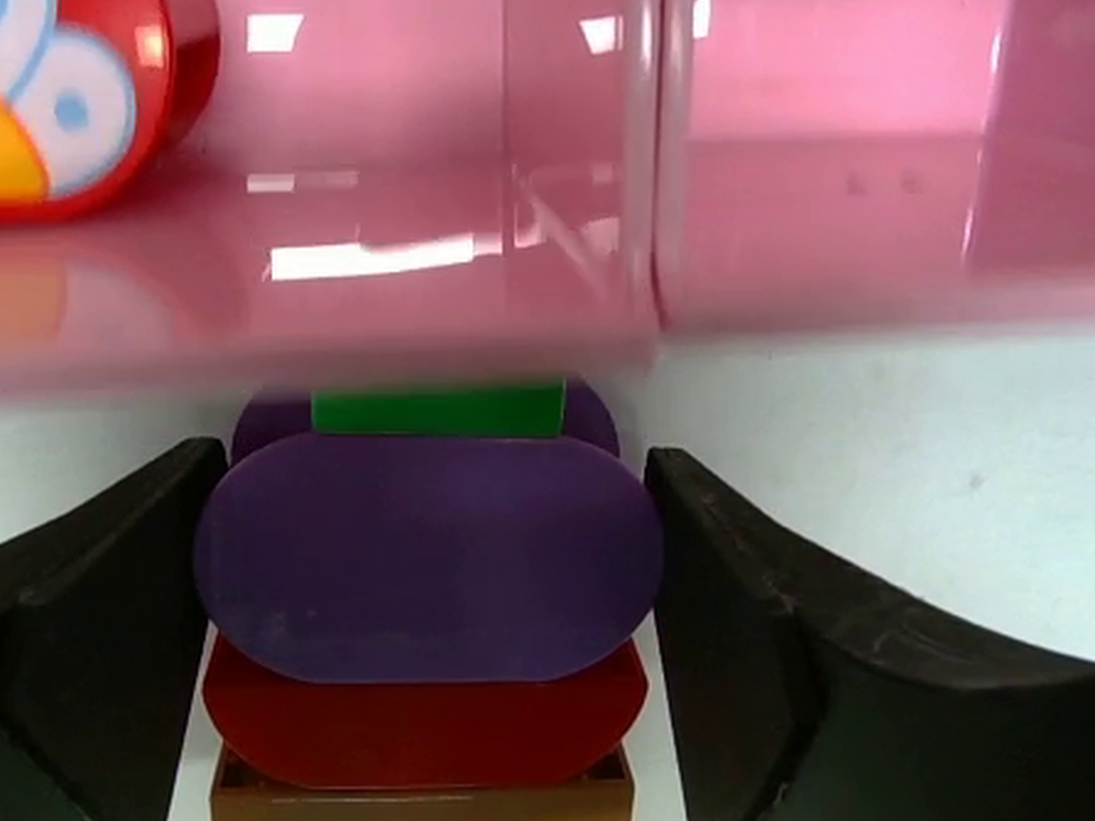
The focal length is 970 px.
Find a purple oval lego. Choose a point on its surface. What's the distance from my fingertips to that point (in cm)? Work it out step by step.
Where the fingertips would meet: pixel (434, 468), depth ≈ 14.9 cm
Purple oval lego: pixel (398, 559), depth ≈ 12.5 cm
Ahead = object depth - fingertip depth = 12.5 - 14.9 = -2.4 cm
Right of the fingertips ≈ -0.4 cm
Down from the fingertips ≈ 0.9 cm
Straight-line distance = √(ahead² + right² + down²) = √((-2.4)² + (-0.4)² + 0.9²) = 2.6 cm
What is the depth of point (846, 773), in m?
0.068
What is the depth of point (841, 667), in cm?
6.9
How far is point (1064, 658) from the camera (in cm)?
7.2
